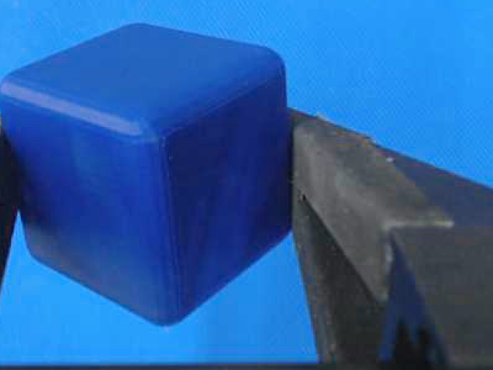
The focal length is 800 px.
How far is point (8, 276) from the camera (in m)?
0.23
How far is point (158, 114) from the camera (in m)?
0.11
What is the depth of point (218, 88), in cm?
11.8
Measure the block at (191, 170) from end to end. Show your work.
True span ≈ 4.5 cm
Edges: (22, 183), (290, 163)
Apparent span = sqrt((290 - 22)^2 + (183 - 163)^2) = 269 px
